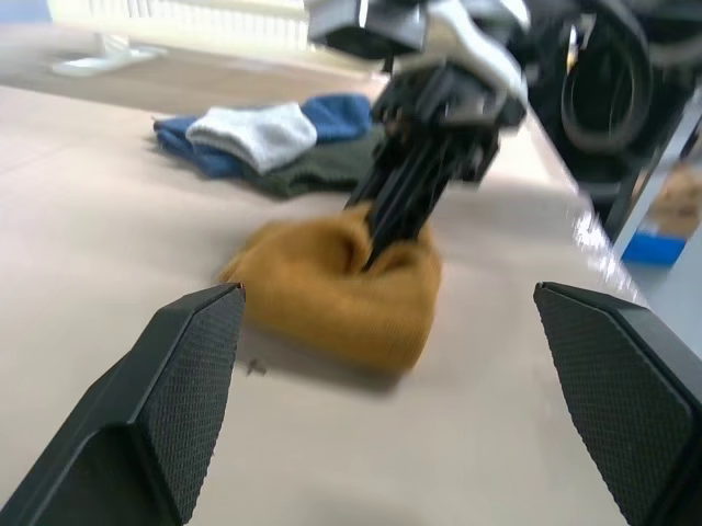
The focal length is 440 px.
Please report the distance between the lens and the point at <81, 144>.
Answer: 34.2 cm
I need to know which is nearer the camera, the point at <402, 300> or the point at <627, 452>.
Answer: The point at <627, 452>
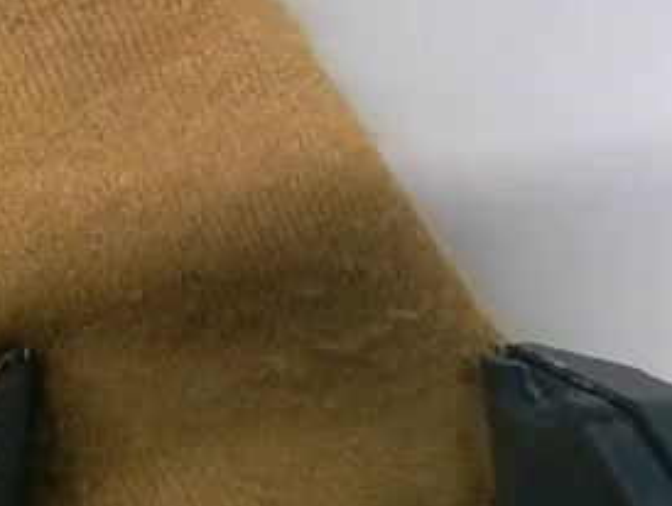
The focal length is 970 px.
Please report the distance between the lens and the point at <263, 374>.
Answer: 9.8 cm
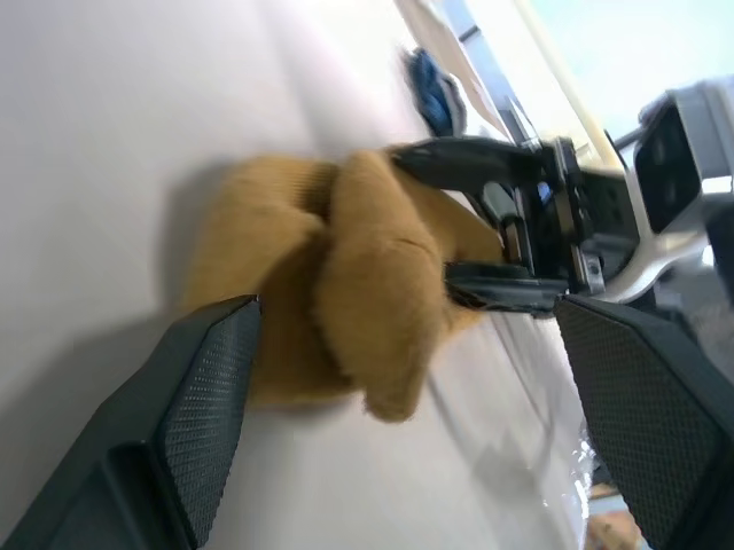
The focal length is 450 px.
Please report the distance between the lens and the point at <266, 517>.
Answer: 9.9 cm
